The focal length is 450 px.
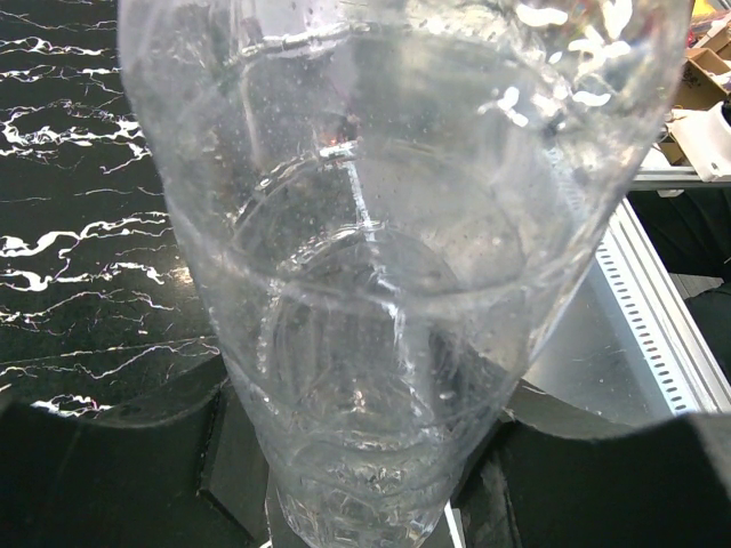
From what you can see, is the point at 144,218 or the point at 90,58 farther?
the point at 90,58

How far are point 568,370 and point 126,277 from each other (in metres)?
0.516

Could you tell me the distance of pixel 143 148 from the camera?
522mm

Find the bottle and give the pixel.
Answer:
[377,274]

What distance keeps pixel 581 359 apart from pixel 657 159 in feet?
1.483

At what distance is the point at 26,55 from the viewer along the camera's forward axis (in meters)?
0.527

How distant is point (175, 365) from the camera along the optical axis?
0.421 metres

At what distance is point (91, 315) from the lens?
1.378ft

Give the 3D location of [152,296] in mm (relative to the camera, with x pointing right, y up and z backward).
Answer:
(-215, -18, -445)

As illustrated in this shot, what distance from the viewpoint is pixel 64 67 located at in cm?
53.5

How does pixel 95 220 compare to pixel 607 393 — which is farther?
pixel 607 393

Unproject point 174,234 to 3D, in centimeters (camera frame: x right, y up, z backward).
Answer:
(-21.0, 4.7, -48.2)

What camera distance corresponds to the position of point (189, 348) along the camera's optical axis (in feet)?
1.418

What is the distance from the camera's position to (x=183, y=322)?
1.449 ft

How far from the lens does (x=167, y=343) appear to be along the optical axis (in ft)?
1.406

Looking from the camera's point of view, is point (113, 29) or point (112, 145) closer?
point (112, 145)

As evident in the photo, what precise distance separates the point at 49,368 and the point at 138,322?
0.080 meters

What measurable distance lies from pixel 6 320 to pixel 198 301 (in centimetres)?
16.4
